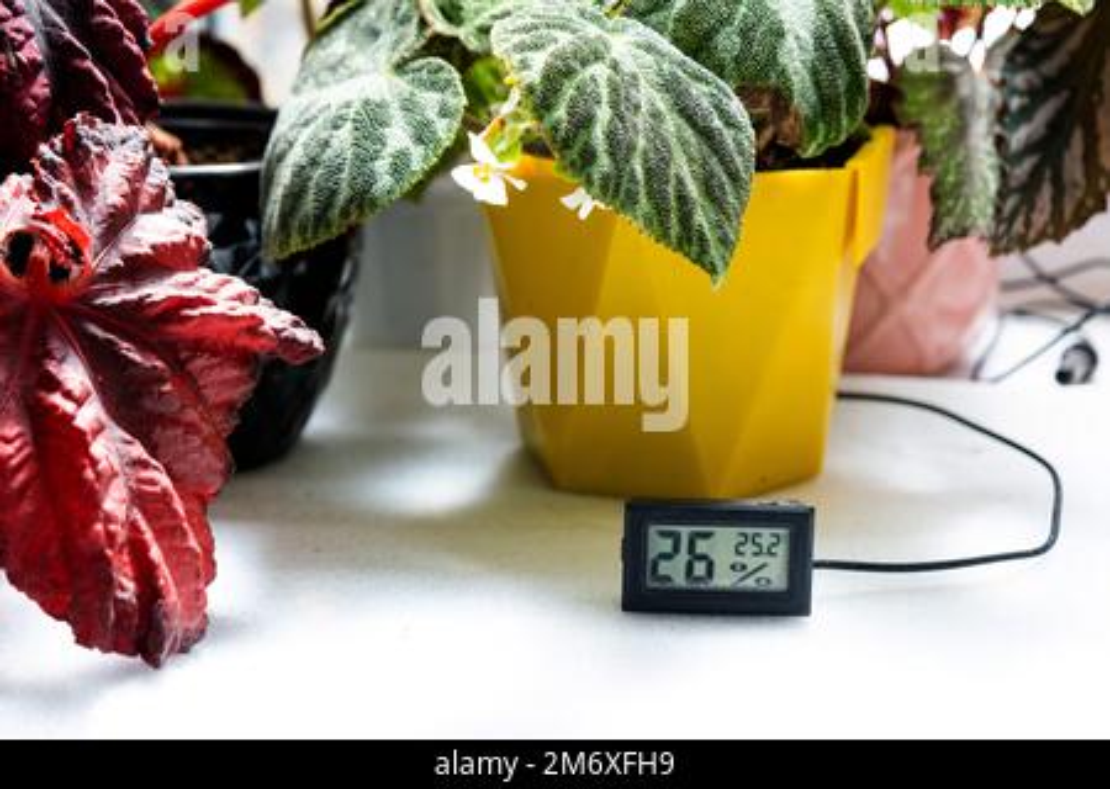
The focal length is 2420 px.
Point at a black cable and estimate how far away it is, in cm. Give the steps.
Location: (968, 560)
Opposite edges: (815, 563), (1061, 509)
Span in pixels = √((1061 − 815)² + (563 − 509)²) = 252 px
Actual span ≈ 6.7 cm
Distance from the camera = focal length × actual span / span in pixels = 2420 × 6.7 / 252 = 64.3 cm
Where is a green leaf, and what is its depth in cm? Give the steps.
Location: (955, 141)
Opposite edges: (943, 48), (968, 235)
Span in pixels = √((968 − 943)² + (235 − 48)²) = 189 px
Actual span ≈ 5.4 cm
Distance from the camera = focal length × actual span / span in pixels = 2420 × 5.4 / 189 = 69.1 cm
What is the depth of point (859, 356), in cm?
81.5
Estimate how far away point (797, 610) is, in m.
0.614
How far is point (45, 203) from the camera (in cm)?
56.4
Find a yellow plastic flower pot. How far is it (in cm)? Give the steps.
Location: (726, 326)
Opposite edges: (524, 410), (879, 233)
Span in pixels = √((879 − 524)² + (410 − 233)²) = 397 px
Actual span ≈ 10.9 cm
Distance from the camera = focal length × actual span / span in pixels = 2420 × 10.9 / 397 = 66.4 cm
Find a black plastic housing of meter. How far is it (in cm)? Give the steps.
Location: (719, 558)
Opposite edges: (622, 555), (812, 560)
Span in pixels = √((812 − 622)² + (560 − 555)²) = 190 px
Actual span ≈ 4.8 cm
Distance from the camera = focal length × actual span / span in pixels = 2420 × 4.8 / 190 = 61.1 cm
